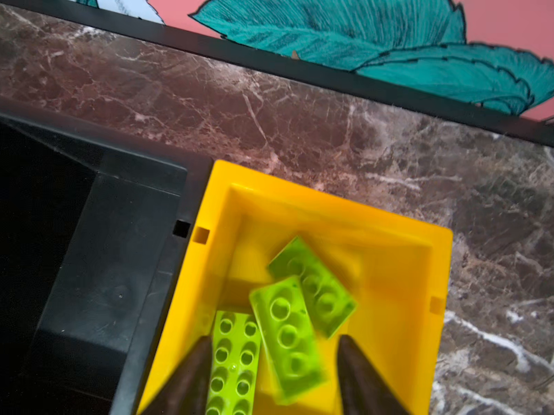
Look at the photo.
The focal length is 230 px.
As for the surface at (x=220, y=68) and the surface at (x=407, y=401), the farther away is the surface at (x=220, y=68).
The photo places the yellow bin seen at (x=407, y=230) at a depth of 11.2cm.
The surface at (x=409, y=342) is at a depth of 10.8cm.
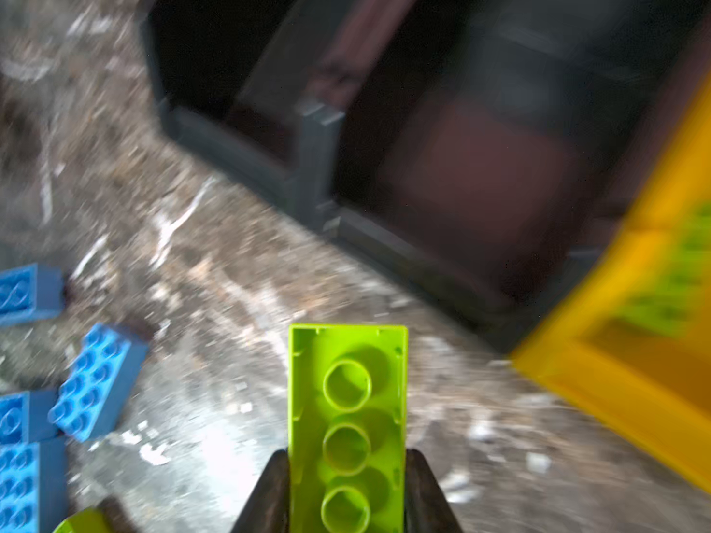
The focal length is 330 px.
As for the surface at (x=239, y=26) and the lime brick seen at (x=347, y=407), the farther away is the surface at (x=239, y=26).
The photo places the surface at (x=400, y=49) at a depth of 15.0cm.
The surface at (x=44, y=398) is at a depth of 21.2cm.
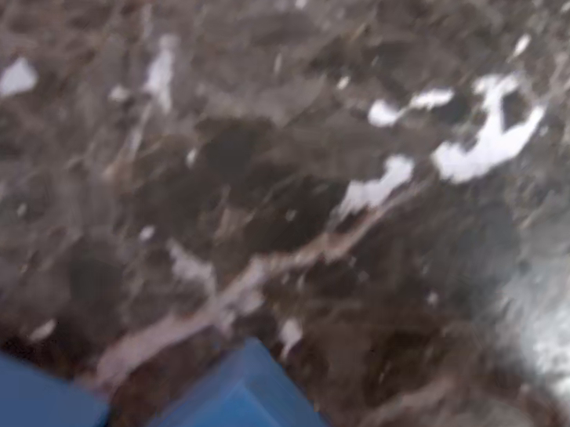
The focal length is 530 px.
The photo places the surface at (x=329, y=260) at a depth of 9.5cm.
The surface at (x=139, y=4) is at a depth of 9.2cm.
